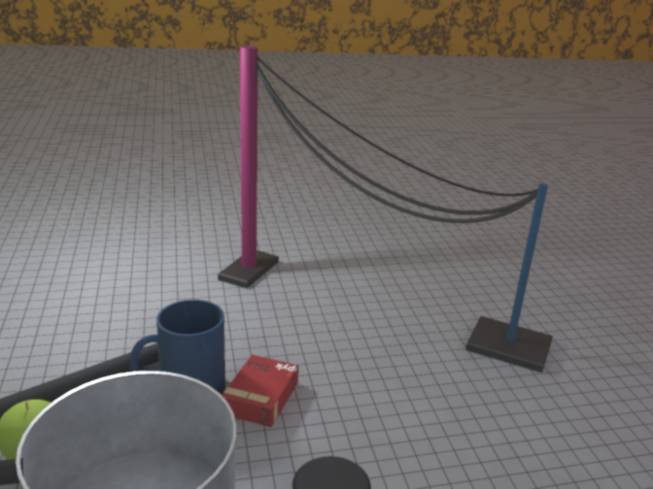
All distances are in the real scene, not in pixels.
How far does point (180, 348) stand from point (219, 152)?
96.6cm

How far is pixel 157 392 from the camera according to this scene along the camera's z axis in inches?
29.92

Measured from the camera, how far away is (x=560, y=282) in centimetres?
121.0

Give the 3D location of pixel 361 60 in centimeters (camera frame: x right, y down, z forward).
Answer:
(14.9, -77.1, 282.0)

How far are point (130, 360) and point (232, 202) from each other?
0.655 metres

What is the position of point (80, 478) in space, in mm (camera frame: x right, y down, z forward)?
(-270, 257, 756)

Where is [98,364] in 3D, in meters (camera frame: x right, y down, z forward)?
(-0.298, 0.157, 0.902)

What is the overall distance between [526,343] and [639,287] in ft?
1.140

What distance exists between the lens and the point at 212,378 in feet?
2.833

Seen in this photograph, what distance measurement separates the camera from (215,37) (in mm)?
2801

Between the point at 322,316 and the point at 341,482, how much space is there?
37.7cm

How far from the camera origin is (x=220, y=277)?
3.780 ft

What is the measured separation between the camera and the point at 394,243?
4.328ft

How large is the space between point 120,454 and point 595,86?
2.456 metres

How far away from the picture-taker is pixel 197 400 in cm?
74.9

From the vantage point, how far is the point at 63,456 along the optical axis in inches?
28.69

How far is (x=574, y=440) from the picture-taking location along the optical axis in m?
0.845
